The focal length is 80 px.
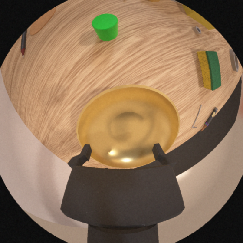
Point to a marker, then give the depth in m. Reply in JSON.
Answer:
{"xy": [209, 118], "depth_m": 0.159}

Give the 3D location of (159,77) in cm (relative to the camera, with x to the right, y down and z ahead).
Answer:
(6.8, -7.8, 12.0)

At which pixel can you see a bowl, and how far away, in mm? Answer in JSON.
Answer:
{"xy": [128, 125], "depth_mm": 166}

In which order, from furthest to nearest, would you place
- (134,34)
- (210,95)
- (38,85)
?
(210,95)
(38,85)
(134,34)

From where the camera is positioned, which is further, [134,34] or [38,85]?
[38,85]

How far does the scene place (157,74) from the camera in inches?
4.64

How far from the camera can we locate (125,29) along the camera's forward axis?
0.239 feet

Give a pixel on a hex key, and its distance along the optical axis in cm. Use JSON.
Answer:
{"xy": [196, 117], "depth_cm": 16.3}

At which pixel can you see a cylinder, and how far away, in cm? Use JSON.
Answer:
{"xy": [106, 32], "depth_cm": 5.9}

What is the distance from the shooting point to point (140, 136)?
182 millimetres

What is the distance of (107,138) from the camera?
17.9cm

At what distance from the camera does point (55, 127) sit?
6.57 inches

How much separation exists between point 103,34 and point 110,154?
0.751ft

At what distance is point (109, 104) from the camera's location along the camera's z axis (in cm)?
13.2

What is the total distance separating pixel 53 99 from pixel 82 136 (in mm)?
107

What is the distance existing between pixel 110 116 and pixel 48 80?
0.16 m

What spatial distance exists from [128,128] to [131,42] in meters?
0.16

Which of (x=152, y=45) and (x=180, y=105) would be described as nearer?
(x=152, y=45)

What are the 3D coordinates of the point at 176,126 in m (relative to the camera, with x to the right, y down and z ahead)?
(0.097, 0.008, 0.123)

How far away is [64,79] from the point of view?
11.3 centimetres

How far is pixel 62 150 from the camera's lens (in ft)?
0.70
